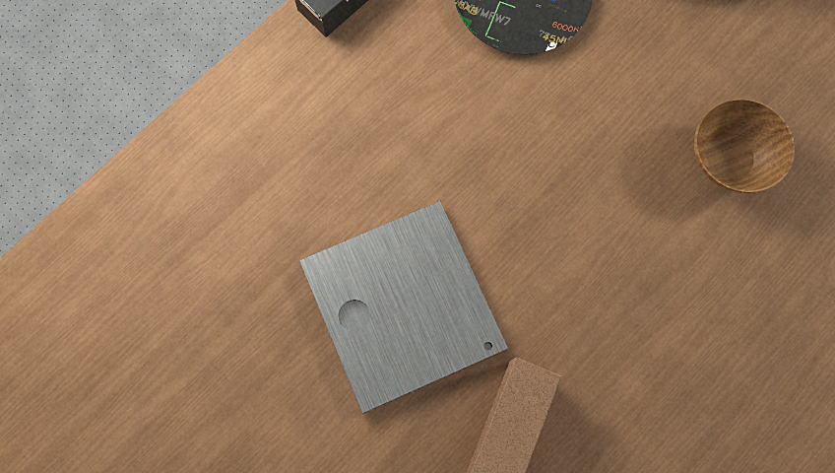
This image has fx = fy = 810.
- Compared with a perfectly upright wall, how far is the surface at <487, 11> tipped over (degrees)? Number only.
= 90
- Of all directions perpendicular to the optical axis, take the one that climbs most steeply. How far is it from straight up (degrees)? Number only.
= 77
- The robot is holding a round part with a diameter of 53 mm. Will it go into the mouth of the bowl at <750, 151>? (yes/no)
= Yes
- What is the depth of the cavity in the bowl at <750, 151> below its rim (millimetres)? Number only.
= 36
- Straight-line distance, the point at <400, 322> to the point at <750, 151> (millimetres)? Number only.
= 368
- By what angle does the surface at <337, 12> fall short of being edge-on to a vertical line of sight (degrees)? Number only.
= 1
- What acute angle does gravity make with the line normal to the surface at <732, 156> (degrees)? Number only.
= 0
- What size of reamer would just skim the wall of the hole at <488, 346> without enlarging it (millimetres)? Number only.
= 8
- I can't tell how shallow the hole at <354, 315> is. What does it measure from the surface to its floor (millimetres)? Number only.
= 5
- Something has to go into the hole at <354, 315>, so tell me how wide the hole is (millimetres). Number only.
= 28
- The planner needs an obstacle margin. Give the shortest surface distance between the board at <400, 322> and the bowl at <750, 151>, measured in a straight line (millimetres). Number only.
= 225
